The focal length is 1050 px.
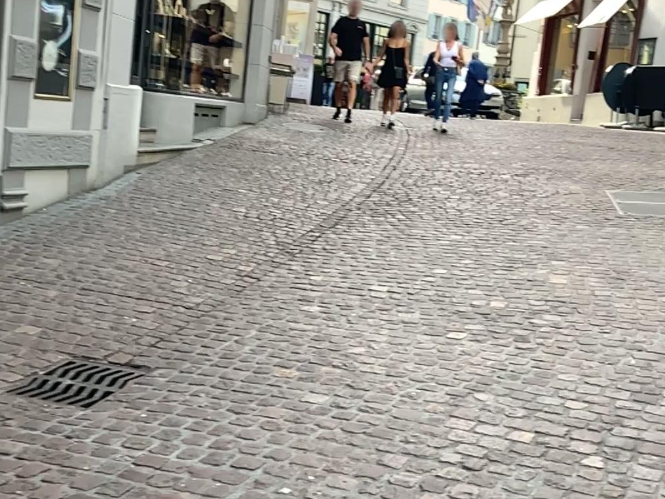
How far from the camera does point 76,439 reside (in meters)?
3.55

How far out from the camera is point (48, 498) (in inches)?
121

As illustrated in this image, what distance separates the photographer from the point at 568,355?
15.6 ft

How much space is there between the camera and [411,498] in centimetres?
314

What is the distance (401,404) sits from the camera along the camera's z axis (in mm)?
3976

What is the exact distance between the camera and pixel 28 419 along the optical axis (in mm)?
3719

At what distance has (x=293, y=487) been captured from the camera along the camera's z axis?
3187mm

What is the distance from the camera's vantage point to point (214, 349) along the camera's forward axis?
186 inches

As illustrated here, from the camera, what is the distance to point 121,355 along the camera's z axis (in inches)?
181
